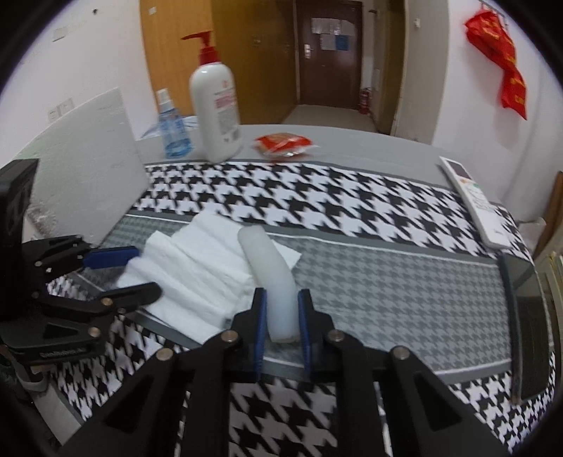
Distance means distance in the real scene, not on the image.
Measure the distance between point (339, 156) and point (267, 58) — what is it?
2139 mm

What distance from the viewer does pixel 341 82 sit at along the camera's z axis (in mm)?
2708

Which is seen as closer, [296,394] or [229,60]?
[296,394]

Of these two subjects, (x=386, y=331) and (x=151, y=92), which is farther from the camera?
(x=151, y=92)

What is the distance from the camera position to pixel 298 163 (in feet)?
0.889

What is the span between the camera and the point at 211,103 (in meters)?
0.223

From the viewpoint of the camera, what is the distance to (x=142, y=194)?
258 millimetres

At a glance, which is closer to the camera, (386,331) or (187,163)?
(386,331)

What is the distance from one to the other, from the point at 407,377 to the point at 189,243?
17.2 centimetres

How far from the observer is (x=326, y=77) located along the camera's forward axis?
2.701m

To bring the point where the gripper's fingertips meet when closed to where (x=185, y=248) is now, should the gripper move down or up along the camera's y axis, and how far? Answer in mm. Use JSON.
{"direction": "up", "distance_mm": 29}

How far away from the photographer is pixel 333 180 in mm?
244

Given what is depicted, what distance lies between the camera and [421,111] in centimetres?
98.3

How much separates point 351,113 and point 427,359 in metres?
3.546

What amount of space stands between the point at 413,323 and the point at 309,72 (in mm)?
3788

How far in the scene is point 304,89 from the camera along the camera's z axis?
2951mm

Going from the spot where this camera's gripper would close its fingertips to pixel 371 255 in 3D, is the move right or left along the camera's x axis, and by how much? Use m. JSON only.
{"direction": "right", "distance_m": 0.074}

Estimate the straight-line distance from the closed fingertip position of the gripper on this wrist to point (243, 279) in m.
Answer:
0.030

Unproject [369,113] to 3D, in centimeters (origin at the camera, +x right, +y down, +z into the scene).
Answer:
(138.6, -198.2, 278.5)

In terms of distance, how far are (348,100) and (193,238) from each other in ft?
12.356

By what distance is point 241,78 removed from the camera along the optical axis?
125.8cm

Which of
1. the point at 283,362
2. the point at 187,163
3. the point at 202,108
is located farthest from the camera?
the point at 187,163

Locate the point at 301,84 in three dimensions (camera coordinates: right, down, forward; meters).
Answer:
(0.329, -2.567, 2.890)

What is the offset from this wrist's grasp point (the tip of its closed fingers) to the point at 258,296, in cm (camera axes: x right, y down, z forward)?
(-1.4, -0.7, -1.9)

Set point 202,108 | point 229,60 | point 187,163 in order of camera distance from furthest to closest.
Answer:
point 229,60 → point 187,163 → point 202,108

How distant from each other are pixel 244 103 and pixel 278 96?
100.9 centimetres

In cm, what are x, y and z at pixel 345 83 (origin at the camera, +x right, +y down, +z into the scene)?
(101.9, -251.4, 270.5)
